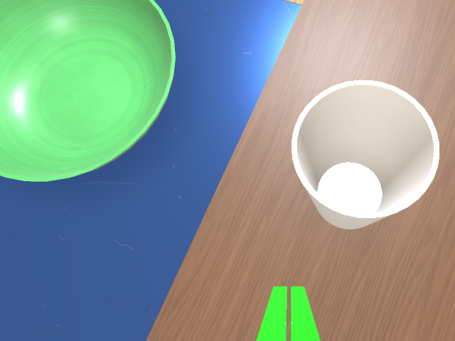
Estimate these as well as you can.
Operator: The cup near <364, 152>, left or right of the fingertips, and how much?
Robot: 5.6 cm right
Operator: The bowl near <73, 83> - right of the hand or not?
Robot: no
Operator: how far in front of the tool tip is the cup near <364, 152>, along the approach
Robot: ~20.8 cm
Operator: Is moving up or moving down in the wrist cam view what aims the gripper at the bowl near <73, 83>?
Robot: up
